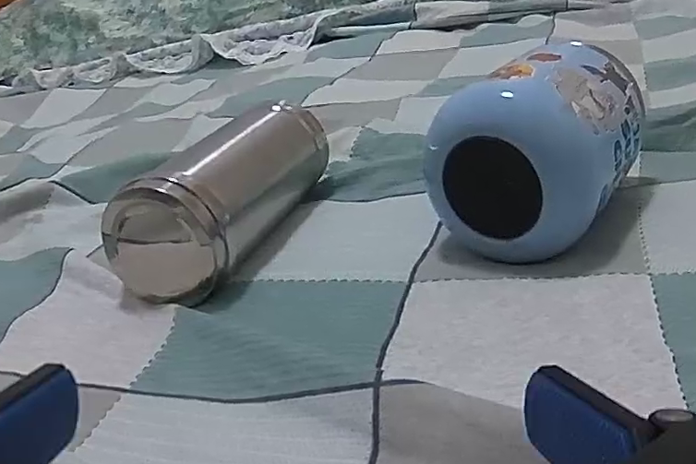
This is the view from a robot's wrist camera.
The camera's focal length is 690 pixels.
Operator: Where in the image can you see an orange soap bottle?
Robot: No orange soap bottle in view, so I can't say.
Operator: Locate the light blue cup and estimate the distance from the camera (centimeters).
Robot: 534,161, 25.4 cm
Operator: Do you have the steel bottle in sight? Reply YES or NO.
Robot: YES
